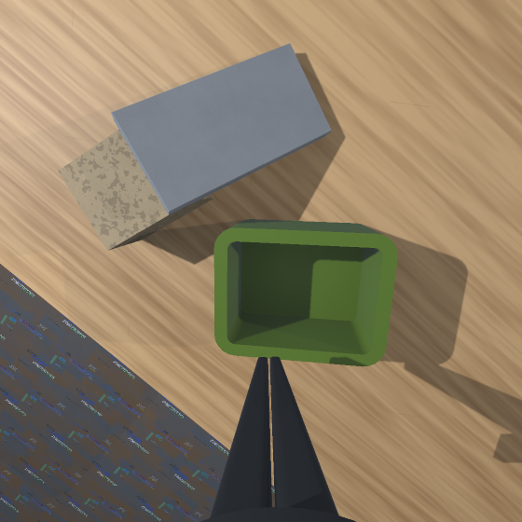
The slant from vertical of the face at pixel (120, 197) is 90°.
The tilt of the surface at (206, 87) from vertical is 63°.
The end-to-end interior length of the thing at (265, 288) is 9.1 cm.
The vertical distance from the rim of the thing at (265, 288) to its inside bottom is 5.2 cm.
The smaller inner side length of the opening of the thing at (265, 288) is 6.7 cm.
